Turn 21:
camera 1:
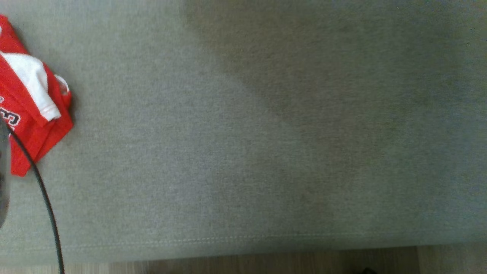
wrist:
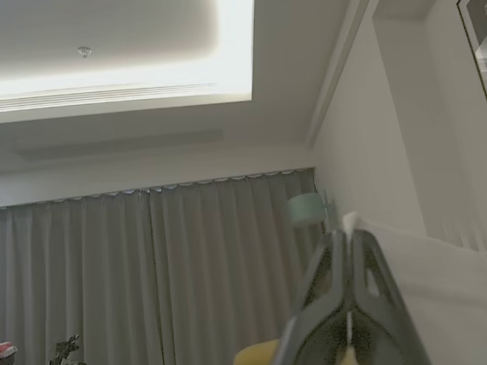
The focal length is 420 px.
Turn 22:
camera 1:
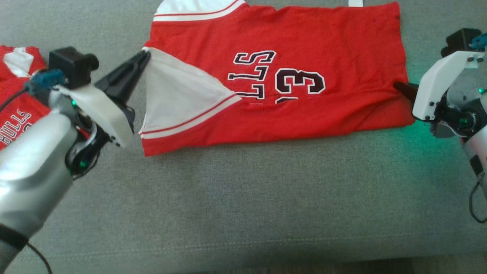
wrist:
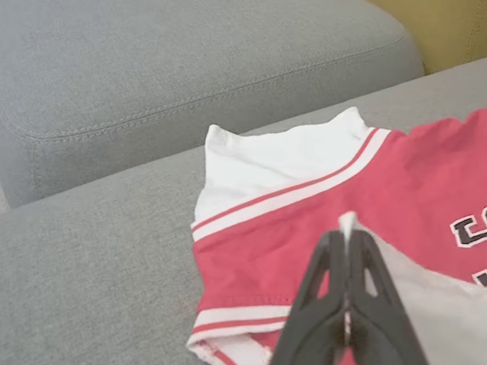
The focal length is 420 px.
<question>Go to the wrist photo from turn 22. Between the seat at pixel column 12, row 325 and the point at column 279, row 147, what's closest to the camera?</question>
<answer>It's the seat at pixel column 12, row 325.</answer>
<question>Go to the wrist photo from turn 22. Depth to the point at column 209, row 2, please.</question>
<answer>Close to 0.61 m.</answer>
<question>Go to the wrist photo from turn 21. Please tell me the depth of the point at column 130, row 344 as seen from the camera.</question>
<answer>Depth: 3.37 m.</answer>
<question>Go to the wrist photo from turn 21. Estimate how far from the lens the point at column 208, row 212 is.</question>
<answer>That's 3.73 m.</answer>
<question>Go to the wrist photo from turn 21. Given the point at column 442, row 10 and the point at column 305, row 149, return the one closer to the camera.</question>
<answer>Should be the point at column 442, row 10.</answer>
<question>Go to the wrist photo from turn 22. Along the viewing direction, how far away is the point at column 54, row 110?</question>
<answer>Estimated at 0.48 m.</answer>
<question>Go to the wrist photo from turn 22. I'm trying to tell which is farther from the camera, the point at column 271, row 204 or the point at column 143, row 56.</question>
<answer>The point at column 143, row 56 is the farther one.</answer>
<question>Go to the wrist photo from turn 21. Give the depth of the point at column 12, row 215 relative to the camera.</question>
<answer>3.75 m, roughly.</answer>
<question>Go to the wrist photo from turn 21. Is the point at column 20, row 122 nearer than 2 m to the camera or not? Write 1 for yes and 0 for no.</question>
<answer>0</answer>
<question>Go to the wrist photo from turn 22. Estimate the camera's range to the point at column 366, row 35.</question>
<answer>The camera is 0.57 m from the point at column 366, row 35.</answer>
